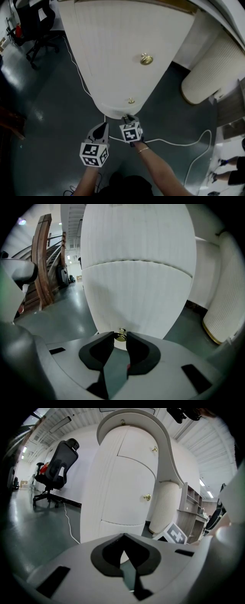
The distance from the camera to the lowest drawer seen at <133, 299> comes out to 0.087 metres.
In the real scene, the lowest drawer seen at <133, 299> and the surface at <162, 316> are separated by 0.063 metres, point to point.
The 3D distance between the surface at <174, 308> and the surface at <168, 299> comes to 0.029 metres.
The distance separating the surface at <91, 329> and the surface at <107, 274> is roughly 0.251 metres.
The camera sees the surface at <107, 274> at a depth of 0.081 metres.
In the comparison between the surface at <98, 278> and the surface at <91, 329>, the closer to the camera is the surface at <98, 278>.
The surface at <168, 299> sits 0.077 metres from the camera.
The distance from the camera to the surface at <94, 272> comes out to 0.087 metres.
